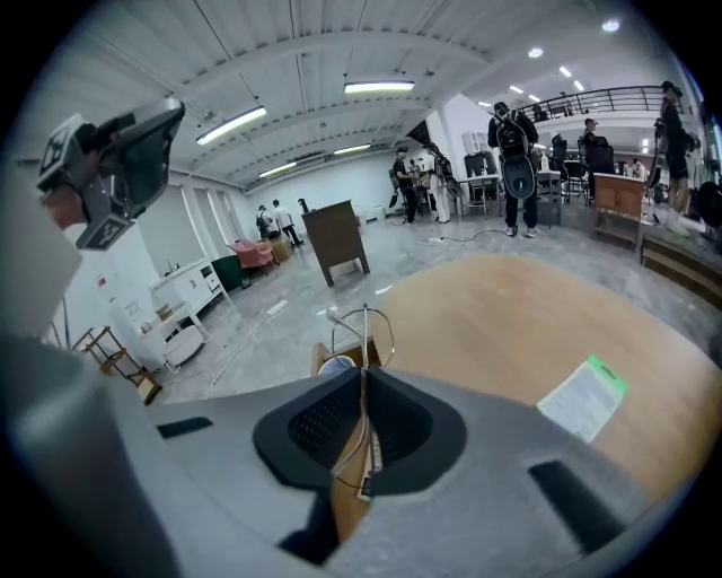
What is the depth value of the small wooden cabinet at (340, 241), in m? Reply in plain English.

Depth: 1.57 m.

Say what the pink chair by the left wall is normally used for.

It is normally used for sitting on.

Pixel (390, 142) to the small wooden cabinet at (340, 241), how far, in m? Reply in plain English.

Best guess: 5.46 m.

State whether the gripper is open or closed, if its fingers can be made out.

It's unclear from this view whether the gripper is open or closed.

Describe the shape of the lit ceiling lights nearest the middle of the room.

They are long, narrow rectangles.

